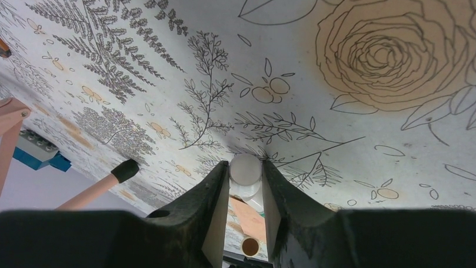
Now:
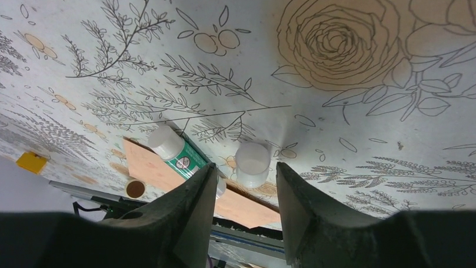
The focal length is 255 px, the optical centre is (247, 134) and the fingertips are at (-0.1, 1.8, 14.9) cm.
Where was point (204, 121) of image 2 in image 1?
[287, 169]
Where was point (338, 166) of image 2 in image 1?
[463, 204]
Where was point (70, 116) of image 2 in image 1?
[189, 181]
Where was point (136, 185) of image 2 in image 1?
[250, 242]
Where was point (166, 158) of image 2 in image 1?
[261, 210]
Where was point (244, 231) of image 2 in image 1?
out of view
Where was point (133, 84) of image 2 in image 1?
[222, 145]
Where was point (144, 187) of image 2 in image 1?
[258, 244]
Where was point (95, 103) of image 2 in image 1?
[202, 168]
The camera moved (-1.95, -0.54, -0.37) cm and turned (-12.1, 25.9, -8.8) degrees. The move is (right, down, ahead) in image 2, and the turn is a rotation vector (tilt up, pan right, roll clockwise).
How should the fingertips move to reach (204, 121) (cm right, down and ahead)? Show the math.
In image 1: (287, 169)
Lens distortion: small
Corrected for the turn = (287, 169) rotated by (12.1, -25.9, 8.8) degrees = (167, 111)
Disparity in x = 167 − 204 = -37 px
Pixels from centre = 167 − 247 = -80 px
Depth = (focal length × move right − pixels from centre × move ahead) ÷ disparity = (255 × (-1.95) − (-80) × (-0.37)) ÷ (-37) = (-497.25 − 29.6) ÷ (-37) = -526.85 ÷ (-37) = 14.2 cm
Right of the camera = (x − centre x) × depth ÷ focal length = (204 − 247) × 14.2 ÷ 255 = -2.4 cm
Down from the camera = (y − centre y) × depth ÷ focal length = (121 − 134) × 14.2 ÷ 255 = -0.7 cm
From the fingertips = (right, down, depth) − fingertips = (-2.4, -0.7, 14.2) − (-0.1, 1.8, 14.9) = (-2.3, -2.5, -0.7) cm
Between the fingers? no
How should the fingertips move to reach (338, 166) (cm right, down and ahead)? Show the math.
In image 1: (463, 204)
Lens distortion: small
Corrected for the turn = (463, 204) rotated by (12.1, -25.9, 8.8) degrees = (302, 156)
Disparity in x = 302 − 338 = -36 px
Pixels from centre = 302 − 247 = 55 px
Depth = (focal length × move right − pixels from centre × move ahead) ÷ disparity = (255 × (-1.95) − 55 × (-0.37)) ÷ (-36) = (-497.25 − (-20.35)) ÷ (-36) = -476.9 ÷ (-36) = 13.2 cm
Right of the camera = (x − centre x) × depth ÷ focal length = (338 − 247) × 13.2 ÷ 255 = 4.7 cm
Down from the camera = (y − centre y) × depth ÷ focal length = (166 − 134) × 13.2 ÷ 255 = 1.7 cm
From the fingertips = (right, down, depth) − fingertips = (4.7, 1.7, 13.2) − (-0.1, 1.8, 14.9) = (4.8, -0.1, -1.7) cm
Between the fingers? maybe
